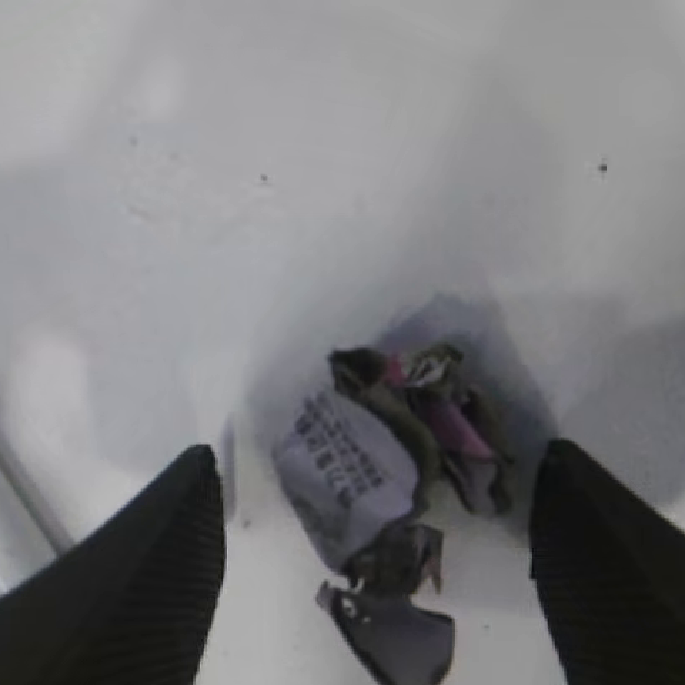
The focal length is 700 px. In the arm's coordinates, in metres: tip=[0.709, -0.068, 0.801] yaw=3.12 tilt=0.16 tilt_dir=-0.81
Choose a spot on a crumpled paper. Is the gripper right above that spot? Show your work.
Crumpled paper: at (380, 473)
Where the gripper would land: (374, 462)
Gap right in the image ≈ 0.003 m
Gap up in the image ≈ 0.010 m
Image right, in the arm's axes = (cos(yaw), sin(yaw)) = (cos(3.12), sin(3.12)) = (-1.000, 0.022)
Image up, in the arm's axes = (-sin(yaw), cos(yaw)) = (-0.022, -1.000)
Move = gap right · image right + gap up · image up = 0.003 · (-1.000, 0.022) + 0.010 · (-0.022, -1.000) = (-0.003, -0.010) m
Target = tip + move = (0.709, -0.068) + (-0.003, -0.010) = (0.706, -0.078) m
Length of the move = √((-0.003)² + (-0.010)²) = 0.010 m
Lined up (within 0.02 m)? 0.010 < 0.02, so yes
